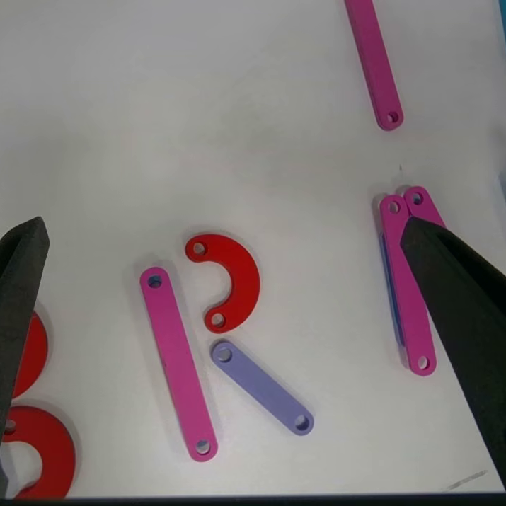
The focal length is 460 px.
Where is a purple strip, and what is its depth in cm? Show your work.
Position in the image: (263, 388)
Endpoints: (213, 343), (311, 430)
Span in the image = sqrt((311 - 213)^2 + (430 - 343)^2) = 131 px
True span: about 9.2 cm
Depth = focal length * true span / span in the image = 460 * 9.2 / 131 = 32.3 cm
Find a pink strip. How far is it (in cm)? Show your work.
Position in the image: (177, 362)
Endpoints: (150, 267), (206, 461)
Span in the image = sqrt((206 - 150)^2 + (461 - 267)^2) = 202 px
True span: about 13.3 cm
Depth = focal length * true span / span in the image = 460 * 13.3 / 202 = 30.3 cm
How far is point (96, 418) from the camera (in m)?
0.30
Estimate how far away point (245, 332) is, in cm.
31.8
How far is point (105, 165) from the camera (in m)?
0.32
